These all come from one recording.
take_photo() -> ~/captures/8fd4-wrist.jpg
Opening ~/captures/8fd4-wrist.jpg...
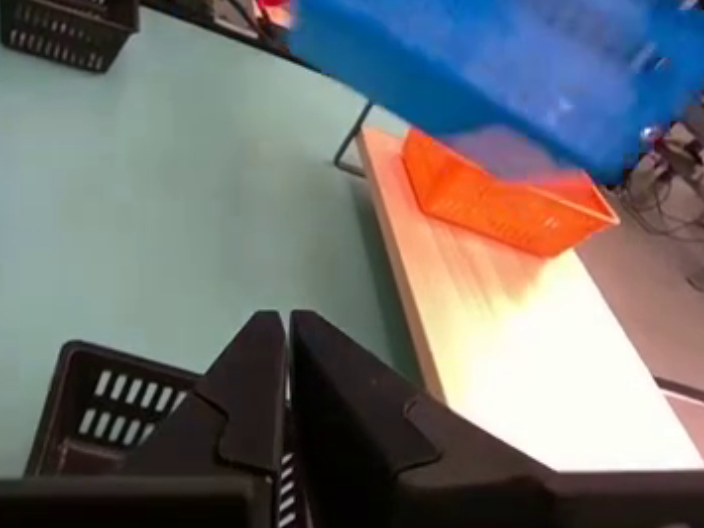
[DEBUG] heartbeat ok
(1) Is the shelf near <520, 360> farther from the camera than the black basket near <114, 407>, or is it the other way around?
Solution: shelf
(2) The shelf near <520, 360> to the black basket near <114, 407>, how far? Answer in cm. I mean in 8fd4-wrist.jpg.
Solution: 25.4
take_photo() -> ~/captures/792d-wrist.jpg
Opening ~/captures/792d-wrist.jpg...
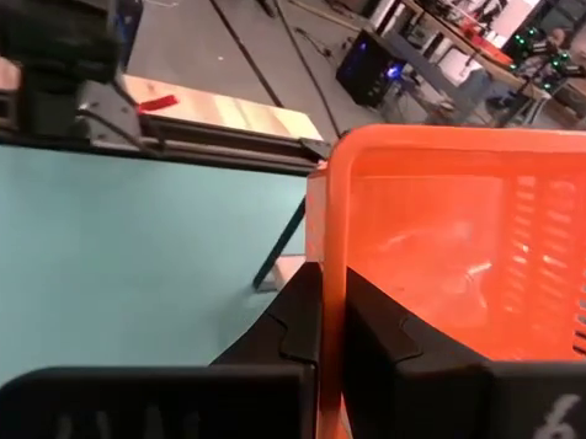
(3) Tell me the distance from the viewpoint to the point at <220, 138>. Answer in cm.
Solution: 46.6
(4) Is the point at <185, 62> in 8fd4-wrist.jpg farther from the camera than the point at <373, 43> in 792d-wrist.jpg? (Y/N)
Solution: N
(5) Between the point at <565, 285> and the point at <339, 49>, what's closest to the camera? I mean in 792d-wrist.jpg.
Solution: point at <565, 285>
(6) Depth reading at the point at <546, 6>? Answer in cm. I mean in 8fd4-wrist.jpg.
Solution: 22.7
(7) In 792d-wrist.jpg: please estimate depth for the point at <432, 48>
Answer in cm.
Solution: 315.7
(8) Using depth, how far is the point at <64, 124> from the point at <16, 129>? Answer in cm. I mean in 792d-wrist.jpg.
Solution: 3.6
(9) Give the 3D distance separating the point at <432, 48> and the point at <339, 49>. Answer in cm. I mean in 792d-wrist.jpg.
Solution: 74.6
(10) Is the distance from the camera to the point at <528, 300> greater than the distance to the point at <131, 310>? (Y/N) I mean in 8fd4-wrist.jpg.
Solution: Y
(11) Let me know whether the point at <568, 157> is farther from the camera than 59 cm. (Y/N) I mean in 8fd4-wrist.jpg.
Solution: N
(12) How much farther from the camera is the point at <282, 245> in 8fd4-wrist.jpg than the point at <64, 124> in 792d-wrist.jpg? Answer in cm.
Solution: 11.4
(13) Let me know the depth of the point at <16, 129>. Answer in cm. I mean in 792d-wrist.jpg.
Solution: 33.2
